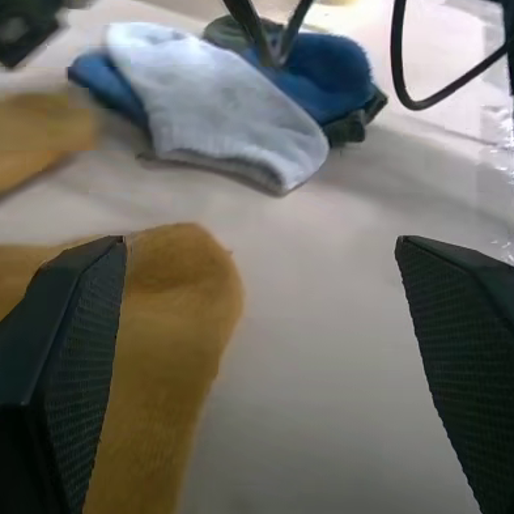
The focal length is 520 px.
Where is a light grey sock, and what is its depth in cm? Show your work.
Pixel: (219, 115)
Edge pixels: (129, 82), (326, 142)
Size in the image = √((326 − 129)² + (142 − 82)²) = 206 px
Physical size ≈ 10.4 cm
Distance = focal length × physical size ÷ size in the image = 520 × 10.4 ÷ 206 = 26.3 cm
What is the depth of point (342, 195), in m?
0.24
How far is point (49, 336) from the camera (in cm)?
6.6
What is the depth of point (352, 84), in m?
0.29
